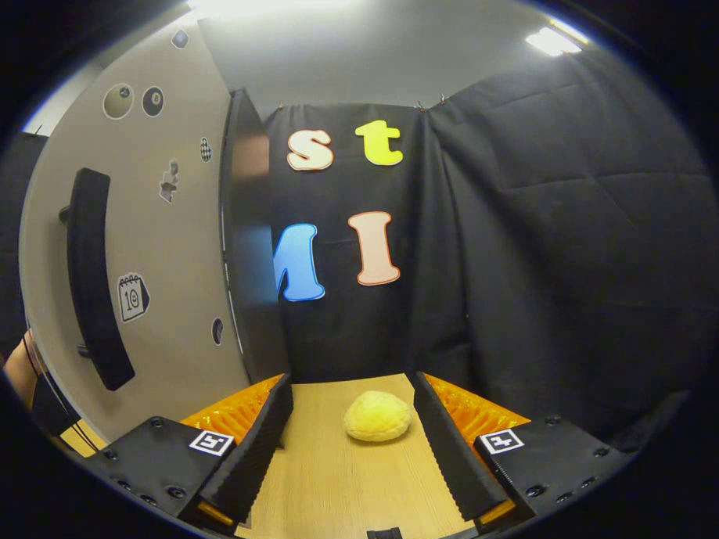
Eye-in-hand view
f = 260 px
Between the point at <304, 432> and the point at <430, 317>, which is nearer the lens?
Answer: The point at <304, 432>.
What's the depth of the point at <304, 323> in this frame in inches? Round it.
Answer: 32 inches.
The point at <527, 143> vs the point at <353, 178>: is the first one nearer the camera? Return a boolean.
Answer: True
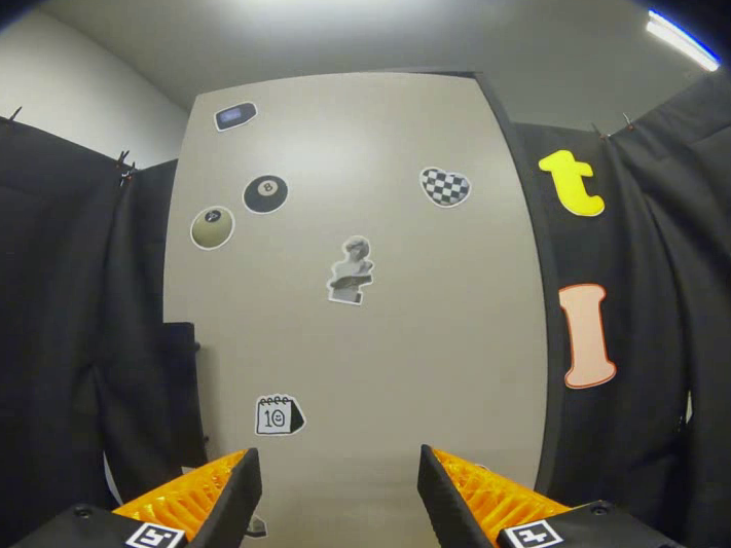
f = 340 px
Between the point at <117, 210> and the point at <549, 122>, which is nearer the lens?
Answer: The point at <117, 210>.
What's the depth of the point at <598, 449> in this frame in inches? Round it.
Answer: 22 inches.
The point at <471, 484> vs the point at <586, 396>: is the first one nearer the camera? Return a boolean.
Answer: True
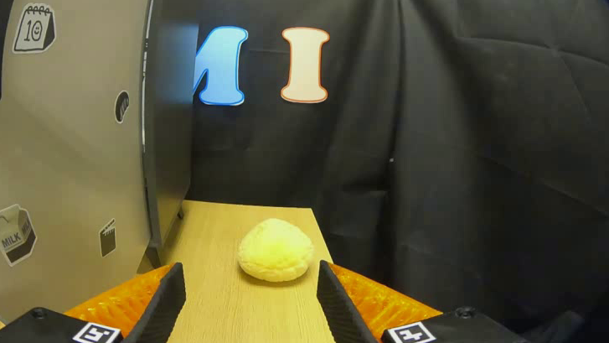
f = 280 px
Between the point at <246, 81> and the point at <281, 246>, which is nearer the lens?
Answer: The point at <281, 246>.
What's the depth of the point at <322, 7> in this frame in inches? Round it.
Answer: 29 inches.
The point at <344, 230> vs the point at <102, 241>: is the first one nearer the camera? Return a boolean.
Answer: False
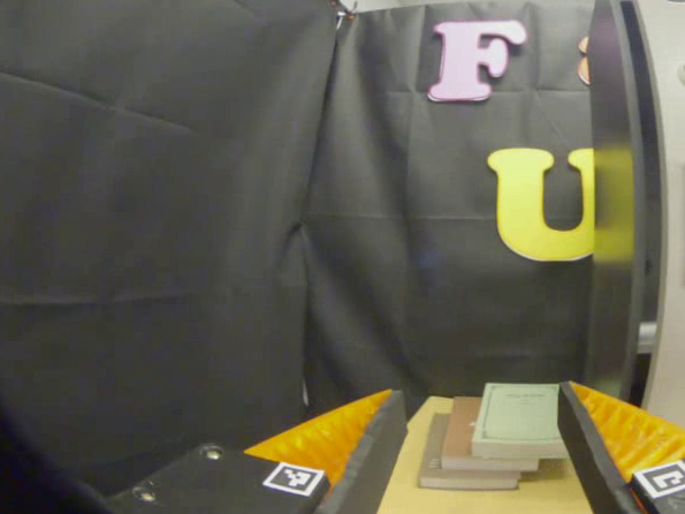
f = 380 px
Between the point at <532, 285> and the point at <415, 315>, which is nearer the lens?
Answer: The point at <532, 285>.
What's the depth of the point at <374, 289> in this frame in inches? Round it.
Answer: 44 inches.
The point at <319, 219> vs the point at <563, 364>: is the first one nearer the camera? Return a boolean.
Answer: False
